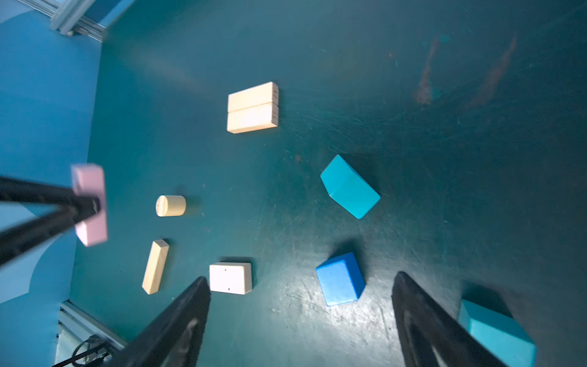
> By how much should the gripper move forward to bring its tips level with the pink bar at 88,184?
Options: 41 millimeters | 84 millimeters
84 millimeters
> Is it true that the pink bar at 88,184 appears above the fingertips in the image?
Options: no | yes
yes
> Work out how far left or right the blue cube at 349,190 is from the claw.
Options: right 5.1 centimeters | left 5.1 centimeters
right 5.1 centimeters
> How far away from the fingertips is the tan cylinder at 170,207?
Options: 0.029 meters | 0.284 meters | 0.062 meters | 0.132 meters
0.284 meters
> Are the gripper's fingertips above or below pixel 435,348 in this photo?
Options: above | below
above
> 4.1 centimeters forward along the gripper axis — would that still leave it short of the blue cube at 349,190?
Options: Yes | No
Yes
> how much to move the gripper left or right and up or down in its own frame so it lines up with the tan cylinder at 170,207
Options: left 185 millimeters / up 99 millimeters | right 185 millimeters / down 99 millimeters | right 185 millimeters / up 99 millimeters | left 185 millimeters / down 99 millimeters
left 185 millimeters / down 99 millimeters
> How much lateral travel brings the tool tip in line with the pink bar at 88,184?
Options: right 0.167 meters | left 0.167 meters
left 0.167 meters
